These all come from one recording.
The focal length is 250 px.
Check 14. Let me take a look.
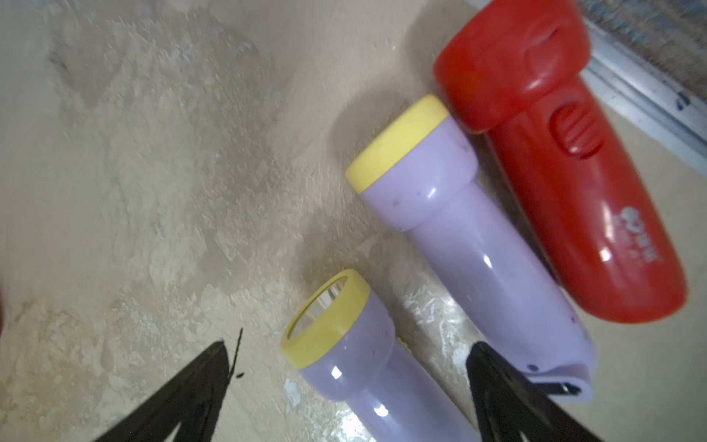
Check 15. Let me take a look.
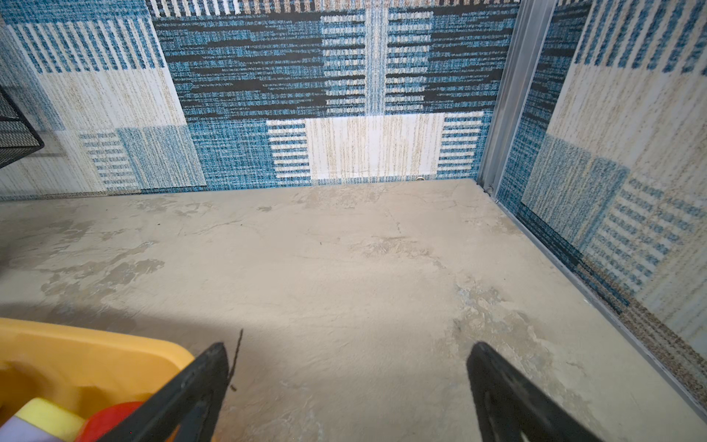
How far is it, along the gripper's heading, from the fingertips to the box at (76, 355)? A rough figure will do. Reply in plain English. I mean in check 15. Moving straight along its axis, the tool tip reaches the level of the box at (76, 355) after 43 mm.
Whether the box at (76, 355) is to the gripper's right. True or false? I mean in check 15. false
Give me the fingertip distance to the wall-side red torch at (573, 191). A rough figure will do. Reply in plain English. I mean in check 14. The straight-line distance between the gripper tips and the wall-side red torch at (573, 191) is 100 mm.
